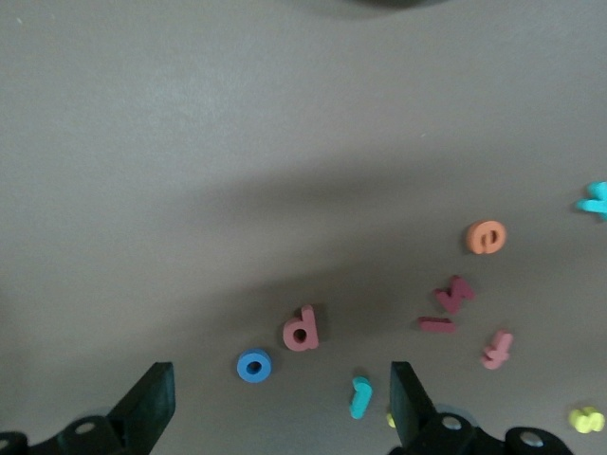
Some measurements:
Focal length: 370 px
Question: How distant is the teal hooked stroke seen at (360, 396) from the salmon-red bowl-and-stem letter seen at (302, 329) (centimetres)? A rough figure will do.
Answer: Roughly 7 cm in a straight line.

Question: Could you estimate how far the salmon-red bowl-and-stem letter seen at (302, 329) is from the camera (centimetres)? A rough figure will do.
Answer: It's 28 cm away.

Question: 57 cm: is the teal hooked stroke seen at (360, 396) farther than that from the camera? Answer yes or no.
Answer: No

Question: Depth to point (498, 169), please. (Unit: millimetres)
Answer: Close to 269 mm.

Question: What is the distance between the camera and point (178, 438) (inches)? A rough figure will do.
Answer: 11 in from the camera.

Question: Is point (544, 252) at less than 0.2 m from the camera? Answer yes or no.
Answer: No

